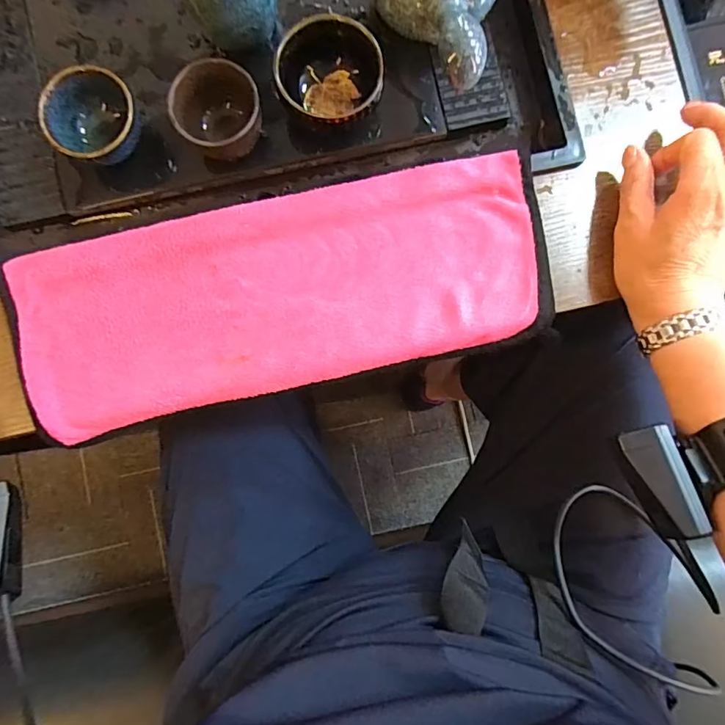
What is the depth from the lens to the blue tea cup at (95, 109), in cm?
34.1
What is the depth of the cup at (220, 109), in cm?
33.9
